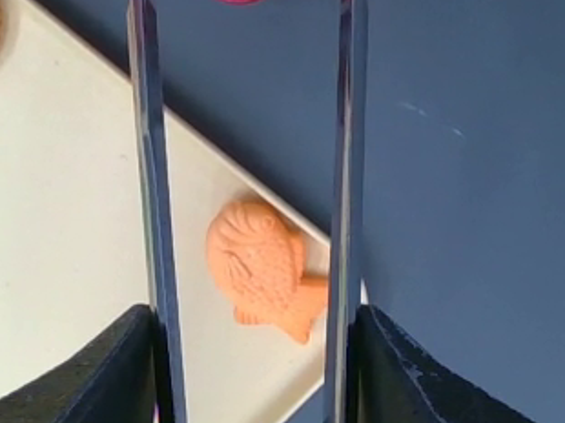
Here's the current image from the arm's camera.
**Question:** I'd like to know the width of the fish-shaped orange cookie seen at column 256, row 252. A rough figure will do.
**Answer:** 34 millimetres

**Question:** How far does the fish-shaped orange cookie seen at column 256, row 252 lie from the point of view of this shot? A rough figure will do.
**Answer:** 267 millimetres

